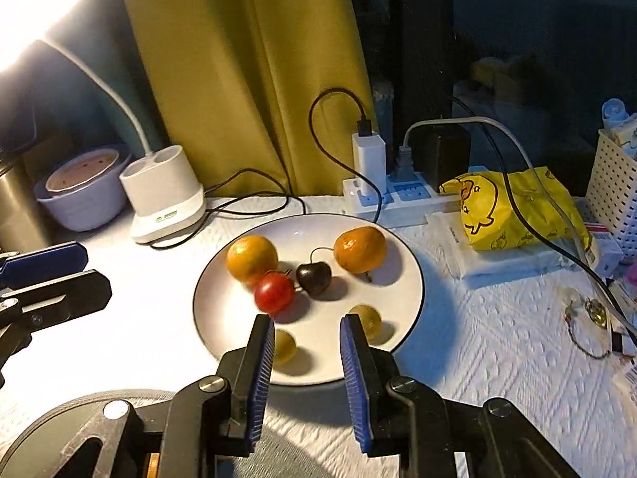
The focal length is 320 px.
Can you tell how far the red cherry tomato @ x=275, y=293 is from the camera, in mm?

238 mm

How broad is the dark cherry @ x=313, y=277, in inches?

1.1 in

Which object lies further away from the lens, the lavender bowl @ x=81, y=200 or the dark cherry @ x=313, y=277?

the lavender bowl

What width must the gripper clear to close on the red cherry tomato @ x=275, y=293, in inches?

1.3 in

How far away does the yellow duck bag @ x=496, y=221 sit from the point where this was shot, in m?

0.233 m

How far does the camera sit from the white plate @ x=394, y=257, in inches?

10.4 in

